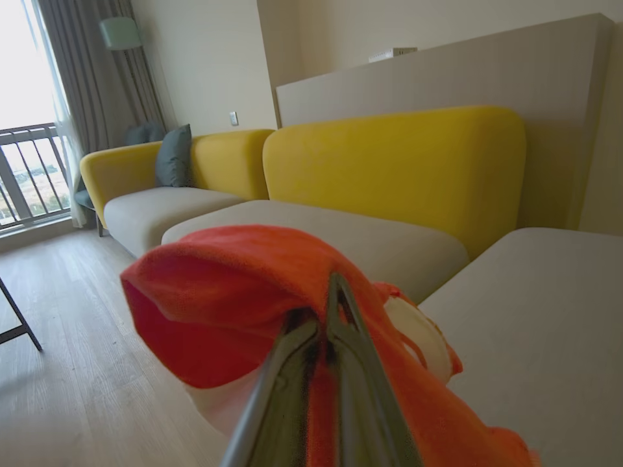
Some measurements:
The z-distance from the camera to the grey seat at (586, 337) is 0.43 meters.
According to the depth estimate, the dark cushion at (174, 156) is 2.20 meters from the camera.
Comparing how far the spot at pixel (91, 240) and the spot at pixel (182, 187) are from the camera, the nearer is the spot at pixel (182, 187).
